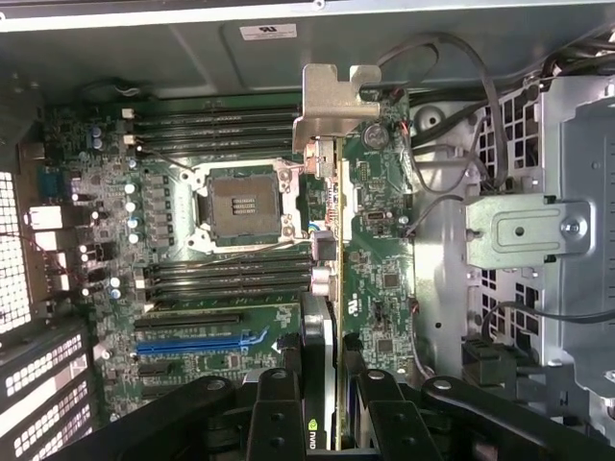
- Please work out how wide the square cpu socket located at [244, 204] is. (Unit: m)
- Somewhere near 0.060 meters.
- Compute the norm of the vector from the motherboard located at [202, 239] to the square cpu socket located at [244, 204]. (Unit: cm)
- Somewhere around 4.7 centimeters.
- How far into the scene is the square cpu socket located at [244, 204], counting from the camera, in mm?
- Maybe 318 millimeters.
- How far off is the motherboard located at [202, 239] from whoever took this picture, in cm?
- Roughly 32.0 centimeters from the viewpoint.
